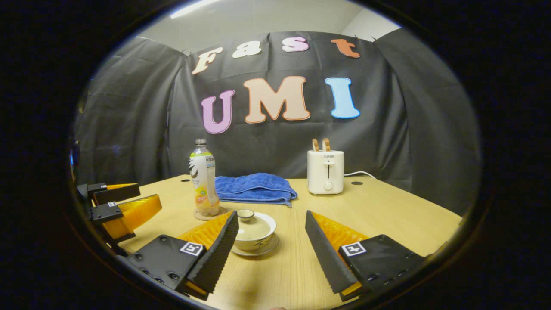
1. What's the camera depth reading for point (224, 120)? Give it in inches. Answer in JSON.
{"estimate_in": 34.8}
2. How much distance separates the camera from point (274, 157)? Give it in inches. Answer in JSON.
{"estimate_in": 33.6}
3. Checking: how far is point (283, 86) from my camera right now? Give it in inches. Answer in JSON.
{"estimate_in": 31.0}
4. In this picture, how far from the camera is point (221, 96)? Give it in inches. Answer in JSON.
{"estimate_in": 34.1}
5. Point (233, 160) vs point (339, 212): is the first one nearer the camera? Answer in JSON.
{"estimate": false}
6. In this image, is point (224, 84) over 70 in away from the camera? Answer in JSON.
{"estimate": false}
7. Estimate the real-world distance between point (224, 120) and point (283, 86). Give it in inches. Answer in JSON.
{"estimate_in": 19.0}
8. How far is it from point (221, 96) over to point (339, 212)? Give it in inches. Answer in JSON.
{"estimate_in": 41.2}
